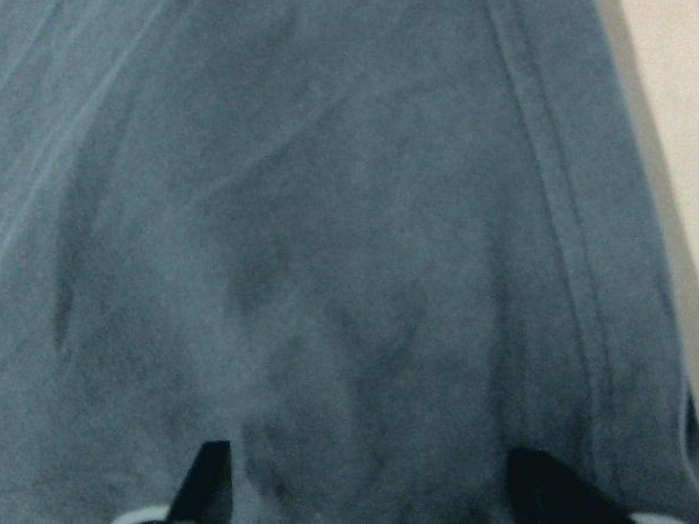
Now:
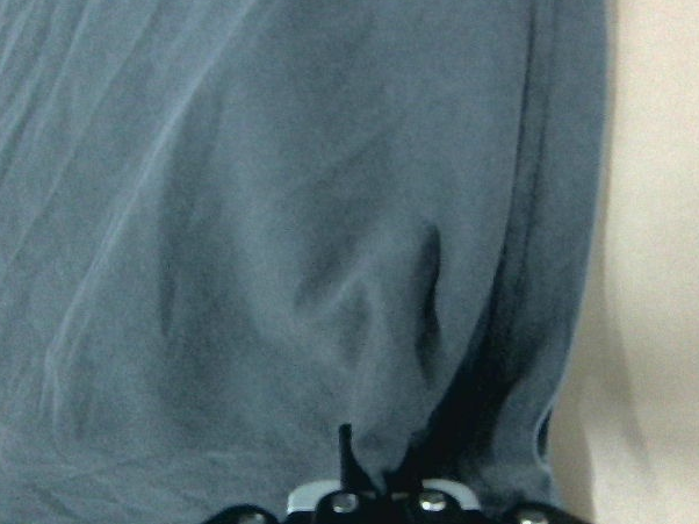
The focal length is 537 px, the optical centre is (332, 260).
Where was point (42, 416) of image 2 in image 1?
out of view
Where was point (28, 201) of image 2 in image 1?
out of view
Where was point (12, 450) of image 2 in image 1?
out of view
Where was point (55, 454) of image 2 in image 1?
out of view
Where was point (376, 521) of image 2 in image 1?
out of view
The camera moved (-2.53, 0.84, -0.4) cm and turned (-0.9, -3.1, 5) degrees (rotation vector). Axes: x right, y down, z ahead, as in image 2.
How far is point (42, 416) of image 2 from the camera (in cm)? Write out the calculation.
Same point in image 1: out of view, so can't triangulate
Depth ~ 21.8 cm
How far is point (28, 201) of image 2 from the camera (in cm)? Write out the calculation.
Same point in image 1: out of view, so can't triangulate
Depth ~ 22.1 cm
